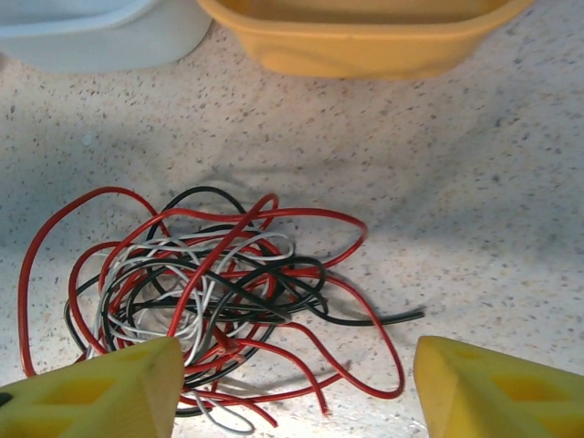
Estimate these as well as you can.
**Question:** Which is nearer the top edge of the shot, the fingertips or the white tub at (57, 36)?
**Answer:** the white tub at (57, 36)

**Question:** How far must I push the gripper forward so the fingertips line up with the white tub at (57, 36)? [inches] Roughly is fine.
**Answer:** approximately 5 inches

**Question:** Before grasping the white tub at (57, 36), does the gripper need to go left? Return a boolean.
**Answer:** true

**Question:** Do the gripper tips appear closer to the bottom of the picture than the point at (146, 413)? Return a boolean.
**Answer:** false

